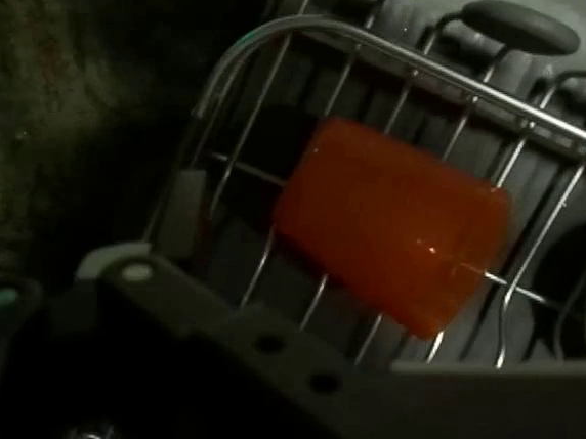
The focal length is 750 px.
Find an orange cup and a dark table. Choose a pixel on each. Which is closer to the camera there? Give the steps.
Orange cup: pixel (392, 216), depth ≈ 31.1 cm
Dark table: pixel (37, 69), depth ≈ 42.1 cm
Compare the depths: 31.1 < 42.1
Closer: orange cup
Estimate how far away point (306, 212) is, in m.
0.32
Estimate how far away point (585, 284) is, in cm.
37.1
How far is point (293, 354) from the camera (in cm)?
9.0
